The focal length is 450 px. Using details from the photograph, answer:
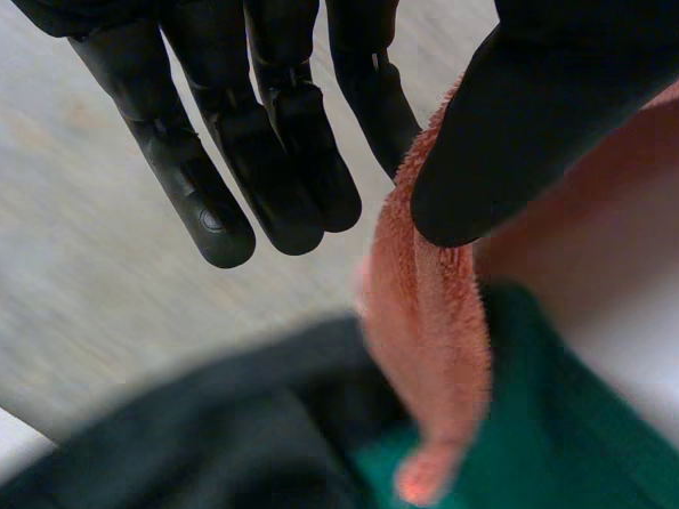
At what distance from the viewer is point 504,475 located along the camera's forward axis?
17.7 cm

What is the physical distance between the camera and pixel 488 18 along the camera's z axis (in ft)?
1.988

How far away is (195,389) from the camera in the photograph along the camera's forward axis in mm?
247

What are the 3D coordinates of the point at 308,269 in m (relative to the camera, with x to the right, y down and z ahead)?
(-0.040, 0.020, 0.582)

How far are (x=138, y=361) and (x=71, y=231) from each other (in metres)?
0.175

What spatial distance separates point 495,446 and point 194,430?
144 millimetres

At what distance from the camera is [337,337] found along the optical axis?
27.7 centimetres

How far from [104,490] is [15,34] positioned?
0.526 m

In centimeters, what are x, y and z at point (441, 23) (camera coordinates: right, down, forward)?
(13.5, -30.8, 59.4)

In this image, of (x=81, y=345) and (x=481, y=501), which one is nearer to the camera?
(x=481, y=501)

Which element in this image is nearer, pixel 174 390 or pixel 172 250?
pixel 174 390

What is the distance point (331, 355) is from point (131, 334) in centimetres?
39.1

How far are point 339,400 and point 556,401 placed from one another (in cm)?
10.6

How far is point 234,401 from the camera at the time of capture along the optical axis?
22.9 cm

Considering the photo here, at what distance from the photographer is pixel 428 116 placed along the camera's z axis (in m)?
0.600

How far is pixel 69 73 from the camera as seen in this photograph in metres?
0.517

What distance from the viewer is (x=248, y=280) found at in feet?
1.868

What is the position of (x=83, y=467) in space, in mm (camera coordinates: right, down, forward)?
(-128, 107, 223)

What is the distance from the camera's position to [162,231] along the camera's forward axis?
547 millimetres

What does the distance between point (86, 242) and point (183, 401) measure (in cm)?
37.1

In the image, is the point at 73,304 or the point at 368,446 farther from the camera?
the point at 73,304

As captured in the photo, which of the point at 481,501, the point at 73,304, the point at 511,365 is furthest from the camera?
the point at 73,304

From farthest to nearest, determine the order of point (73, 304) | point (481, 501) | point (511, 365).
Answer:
point (73, 304), point (511, 365), point (481, 501)
